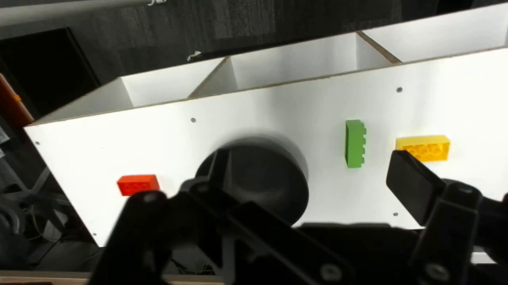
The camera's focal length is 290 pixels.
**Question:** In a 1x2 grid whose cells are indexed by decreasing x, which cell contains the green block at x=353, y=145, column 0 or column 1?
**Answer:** column 0

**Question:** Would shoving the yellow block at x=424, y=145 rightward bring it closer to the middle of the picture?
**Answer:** no

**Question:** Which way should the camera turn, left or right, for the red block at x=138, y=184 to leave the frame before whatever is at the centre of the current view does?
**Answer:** right

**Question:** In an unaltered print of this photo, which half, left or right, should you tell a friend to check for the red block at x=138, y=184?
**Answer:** left

